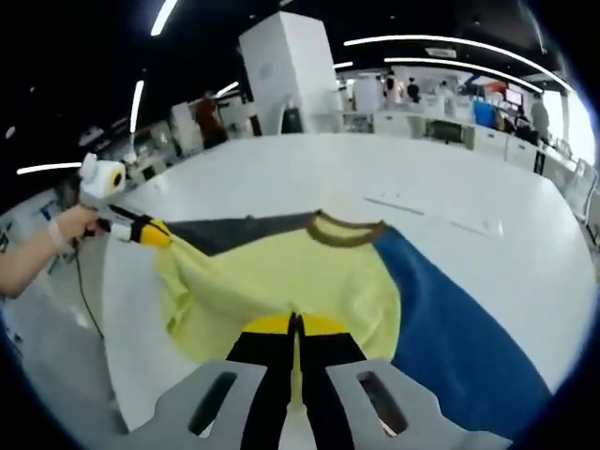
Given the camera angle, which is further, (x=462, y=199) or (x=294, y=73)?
(x=294, y=73)

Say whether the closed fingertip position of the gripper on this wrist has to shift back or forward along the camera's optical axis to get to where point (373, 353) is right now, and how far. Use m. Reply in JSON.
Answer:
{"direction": "forward", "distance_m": 0.021}

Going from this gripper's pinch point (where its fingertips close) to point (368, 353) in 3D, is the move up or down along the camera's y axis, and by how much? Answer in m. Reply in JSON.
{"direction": "down", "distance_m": 0.066}

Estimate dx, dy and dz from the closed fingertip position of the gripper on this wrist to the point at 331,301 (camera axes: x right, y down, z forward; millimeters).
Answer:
(29, 32, 88)

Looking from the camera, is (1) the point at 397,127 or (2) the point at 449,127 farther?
(2) the point at 449,127

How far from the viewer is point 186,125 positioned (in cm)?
531.6

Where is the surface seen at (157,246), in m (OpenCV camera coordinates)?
(-0.207, 0.030, 0.242)

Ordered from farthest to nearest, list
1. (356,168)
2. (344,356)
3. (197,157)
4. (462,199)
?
(197,157) → (356,168) → (462,199) → (344,356)

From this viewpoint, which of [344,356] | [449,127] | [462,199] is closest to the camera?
[344,356]

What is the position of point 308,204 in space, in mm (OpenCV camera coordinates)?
(25, -43, 410)

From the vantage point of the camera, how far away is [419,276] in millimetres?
208

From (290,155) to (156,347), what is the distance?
2.486 feet

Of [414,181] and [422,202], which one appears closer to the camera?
[422,202]

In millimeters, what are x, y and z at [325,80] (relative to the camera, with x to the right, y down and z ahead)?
(464, -2317, 2527)

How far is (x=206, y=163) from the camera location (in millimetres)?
1053

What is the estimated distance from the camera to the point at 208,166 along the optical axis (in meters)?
0.971

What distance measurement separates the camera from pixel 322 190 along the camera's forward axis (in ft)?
1.476

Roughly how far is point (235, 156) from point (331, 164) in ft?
2.071

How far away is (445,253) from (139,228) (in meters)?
0.447

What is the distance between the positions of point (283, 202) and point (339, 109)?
234.3 centimetres

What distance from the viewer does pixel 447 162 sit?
47.9 cm

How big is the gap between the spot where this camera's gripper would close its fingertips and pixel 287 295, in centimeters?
11.4

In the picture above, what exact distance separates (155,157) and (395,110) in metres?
6.024

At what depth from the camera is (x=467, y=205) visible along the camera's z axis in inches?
11.66

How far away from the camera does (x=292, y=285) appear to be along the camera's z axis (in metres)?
0.248

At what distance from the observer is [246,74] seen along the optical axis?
2611mm

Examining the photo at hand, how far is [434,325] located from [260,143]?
4.004 ft
